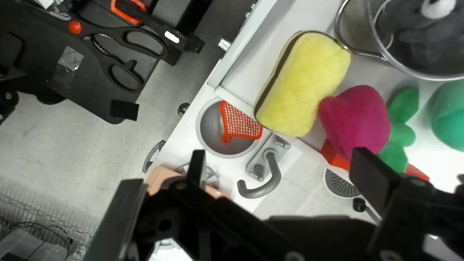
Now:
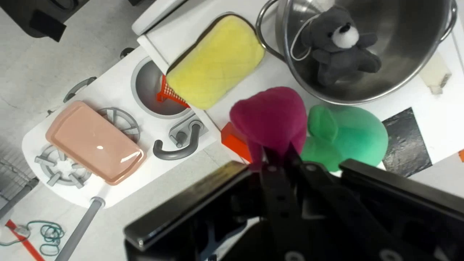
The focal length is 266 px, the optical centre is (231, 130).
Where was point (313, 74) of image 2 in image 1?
[405, 59]
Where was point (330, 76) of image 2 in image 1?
[432, 52]
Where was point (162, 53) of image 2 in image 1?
[240, 96]
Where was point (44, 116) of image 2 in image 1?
hidden
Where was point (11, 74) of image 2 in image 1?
[93, 161]
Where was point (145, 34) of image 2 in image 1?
[220, 85]
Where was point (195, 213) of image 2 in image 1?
on the gripper
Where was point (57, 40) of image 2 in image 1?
[135, 119]
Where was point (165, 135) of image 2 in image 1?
[242, 173]
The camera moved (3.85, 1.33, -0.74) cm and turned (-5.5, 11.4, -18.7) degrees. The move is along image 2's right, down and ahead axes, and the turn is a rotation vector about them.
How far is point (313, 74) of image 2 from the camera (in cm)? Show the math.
Match in image 1: (405, 59)
Lens distortion: small
Without the rotation = (405, 59) rotated by (5.5, -11.4, 18.7) degrees = (356, 87)
Parallax in x = 356 − 313 = 43 px
Pixels from centre = 356 − 231 = 125 px
Depth = (focal length × move right − pixels from centre × move ahead) ÷ parallax = (266 × 3.85 − 125 × (-0.74)) ÷ 43 = (1024.1 − (-92.5)) ÷ 43 = 1116.6 ÷ 43 = 26.0 cm
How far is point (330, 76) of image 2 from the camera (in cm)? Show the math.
Match in image 1: (432, 52)
Lens distortion: small
Without the rotation = (432, 52) rotated by (5.5, -11.4, 18.7) degrees = (378, 90)
Parallax in x = 378 − 330 = 48 px
Pixels from centre = 378 − 231 = 147 px
Depth = (focal length × move right − pixels from centre × move ahead) ÷ parallax = (266 × 3.85 − 147 × (-0.74)) ÷ 48 = (1024.1 − (-108.78)) ÷ 48 = 1132.88 ÷ 48 = 23.6 cm
